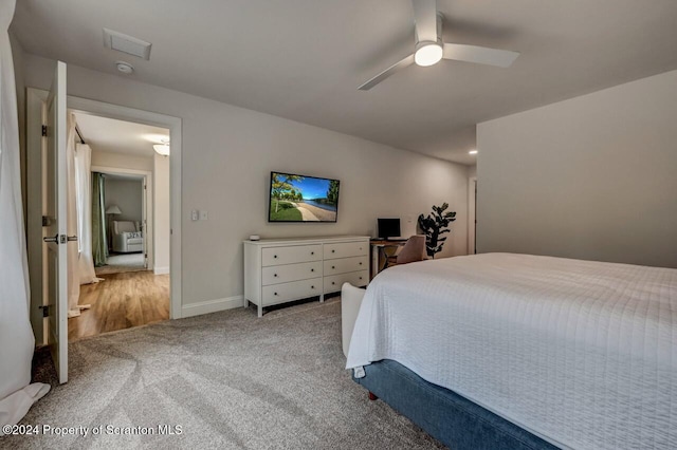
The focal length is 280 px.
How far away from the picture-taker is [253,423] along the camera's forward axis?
4.74 ft

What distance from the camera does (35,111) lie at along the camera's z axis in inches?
87.4

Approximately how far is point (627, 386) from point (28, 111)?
377cm

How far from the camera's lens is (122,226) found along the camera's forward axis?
26.9 ft

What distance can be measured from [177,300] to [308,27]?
9.00ft

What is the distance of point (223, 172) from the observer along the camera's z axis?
125 inches

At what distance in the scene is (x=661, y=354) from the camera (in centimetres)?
77

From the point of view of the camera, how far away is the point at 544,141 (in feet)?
10.7

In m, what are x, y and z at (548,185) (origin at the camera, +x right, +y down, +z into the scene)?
(2.42, -0.46, 3.25)

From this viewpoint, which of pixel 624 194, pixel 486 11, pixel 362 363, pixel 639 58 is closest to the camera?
pixel 362 363

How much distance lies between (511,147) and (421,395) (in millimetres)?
3378

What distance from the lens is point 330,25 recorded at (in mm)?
1877

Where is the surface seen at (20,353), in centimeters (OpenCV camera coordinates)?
(-180, 73, 159)

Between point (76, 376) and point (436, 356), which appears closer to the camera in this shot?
point (436, 356)

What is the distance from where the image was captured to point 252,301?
3.14m

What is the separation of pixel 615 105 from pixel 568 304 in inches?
118

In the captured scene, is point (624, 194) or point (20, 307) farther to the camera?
point (624, 194)

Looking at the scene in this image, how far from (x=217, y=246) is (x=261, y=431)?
217 cm

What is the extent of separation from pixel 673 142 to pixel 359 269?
10.9 ft

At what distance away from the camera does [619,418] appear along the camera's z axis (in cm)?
82

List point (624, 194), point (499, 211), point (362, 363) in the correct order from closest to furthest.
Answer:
point (362, 363) → point (624, 194) → point (499, 211)

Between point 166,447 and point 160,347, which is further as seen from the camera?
point 160,347

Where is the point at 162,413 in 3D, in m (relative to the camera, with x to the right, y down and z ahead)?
(-0.95, 1.01, 1.51)
